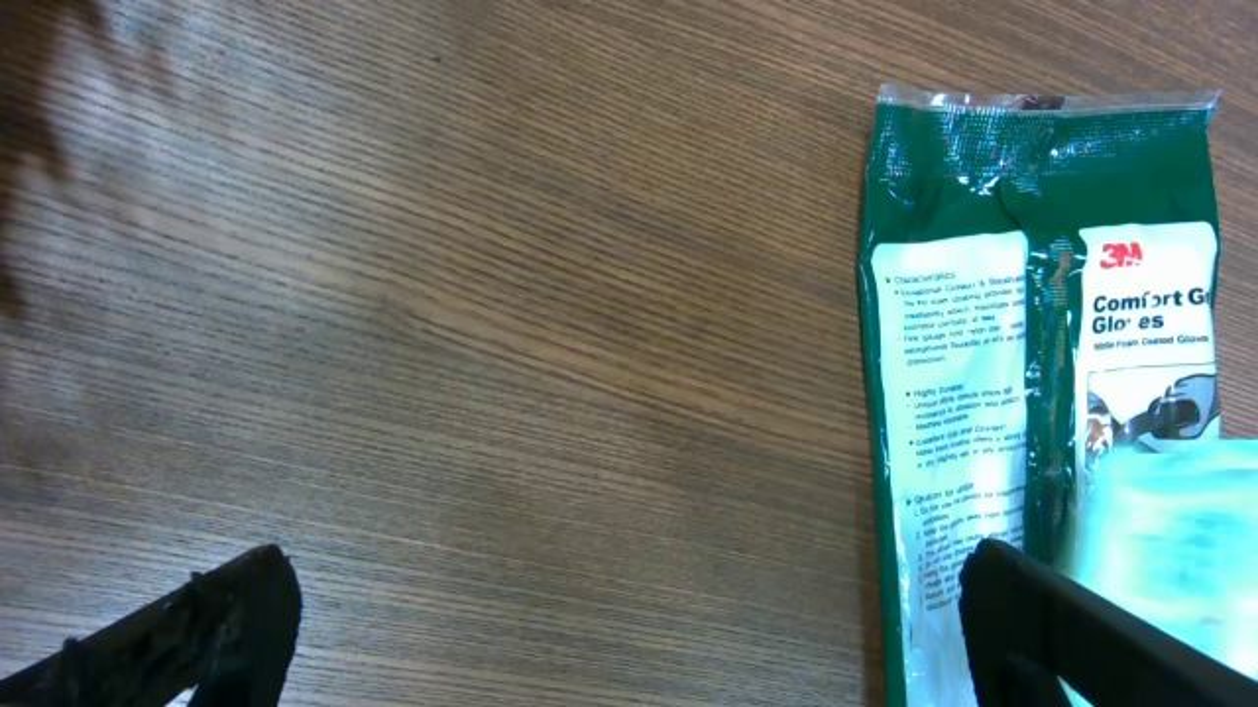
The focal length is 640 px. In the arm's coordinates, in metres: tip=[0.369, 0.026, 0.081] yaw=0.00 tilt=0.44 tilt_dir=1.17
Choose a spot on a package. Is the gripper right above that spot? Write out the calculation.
Package: pixel (1042, 228)
Where the gripper would land: (568, 453)
Offset right in the picture: about 0.150 m
Offset up in the picture: about 0.070 m
Picture right, in the arm's axes = (cos(yaw), sin(yaw)) = (cos(0.00), sin(0.00)) = (1.000, 0.000)
Picture up, in the arm's axes = (-sin(yaw), cos(yaw)) = (0.000, 1.000)
Move = offset right * picture right + offset up * picture up = 0.150 * (1.000, 0.000) + 0.070 * (0.000, 1.000) = (0.150, 0.070) m
Target = tip + move = (0.369, 0.026) + (0.150, 0.070) = (0.519, 0.096) m
Length of the move = sqrt(0.150^2 + 0.070^2) = 0.166 m
Lined up (within 0.02 m)? 0.166 >= 0.02, so no
